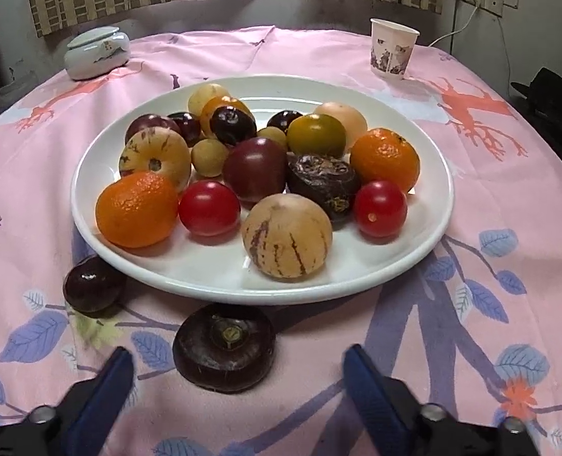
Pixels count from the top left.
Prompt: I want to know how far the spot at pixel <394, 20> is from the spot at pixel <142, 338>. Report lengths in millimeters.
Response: ~1231 mm.

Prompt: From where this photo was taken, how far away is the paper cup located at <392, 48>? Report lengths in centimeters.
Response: ~37 cm.

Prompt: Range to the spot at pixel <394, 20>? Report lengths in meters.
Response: ~0.91 m.

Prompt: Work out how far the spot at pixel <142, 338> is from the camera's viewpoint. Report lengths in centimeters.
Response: ~14 cm.

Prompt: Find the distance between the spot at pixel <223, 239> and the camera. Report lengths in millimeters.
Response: ~173 mm.

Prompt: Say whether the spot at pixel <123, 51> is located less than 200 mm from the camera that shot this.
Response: No.

